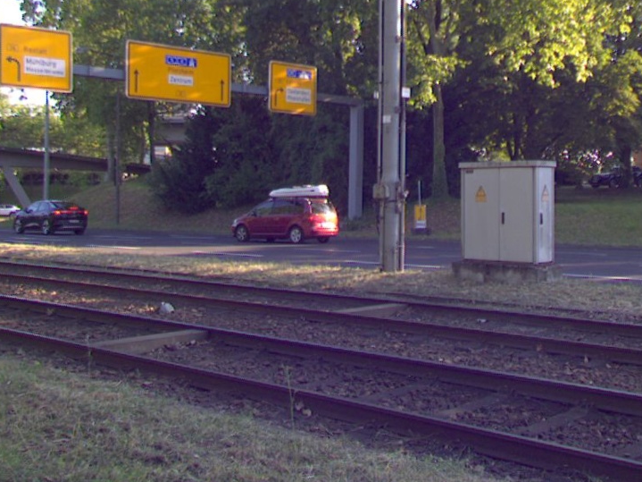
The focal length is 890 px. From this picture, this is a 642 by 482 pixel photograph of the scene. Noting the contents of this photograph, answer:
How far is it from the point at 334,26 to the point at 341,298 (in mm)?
30142

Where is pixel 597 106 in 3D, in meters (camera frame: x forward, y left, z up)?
(45.55, -14.52, 6.79)

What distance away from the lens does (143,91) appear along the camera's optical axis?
106 ft

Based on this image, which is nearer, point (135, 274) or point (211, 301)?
point (211, 301)

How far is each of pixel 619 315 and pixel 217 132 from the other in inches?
1653

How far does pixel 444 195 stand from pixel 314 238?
10542mm

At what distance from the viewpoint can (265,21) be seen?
45.4 metres

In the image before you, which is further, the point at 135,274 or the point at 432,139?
the point at 432,139

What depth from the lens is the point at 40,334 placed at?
10.6m

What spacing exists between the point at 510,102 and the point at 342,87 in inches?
329

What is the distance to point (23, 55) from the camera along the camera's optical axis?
29.4 meters

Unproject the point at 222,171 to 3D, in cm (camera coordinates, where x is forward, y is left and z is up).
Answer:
(4992, 543, 377)

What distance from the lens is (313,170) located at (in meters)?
42.1

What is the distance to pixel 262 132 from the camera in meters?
52.8

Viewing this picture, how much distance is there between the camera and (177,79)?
33.3 metres

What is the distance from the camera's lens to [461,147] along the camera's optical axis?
43.0 meters

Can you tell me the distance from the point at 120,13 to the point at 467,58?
22.2 m

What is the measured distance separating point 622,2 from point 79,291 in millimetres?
21549

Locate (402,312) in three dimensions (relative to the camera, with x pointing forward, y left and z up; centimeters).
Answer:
(1177, -108, -91)

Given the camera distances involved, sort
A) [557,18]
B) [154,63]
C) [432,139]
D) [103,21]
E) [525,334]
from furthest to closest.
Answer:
[103,21], [432,139], [557,18], [154,63], [525,334]

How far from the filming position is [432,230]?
123ft

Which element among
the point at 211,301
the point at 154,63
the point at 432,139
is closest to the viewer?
the point at 211,301

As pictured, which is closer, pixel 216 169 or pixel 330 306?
pixel 330 306
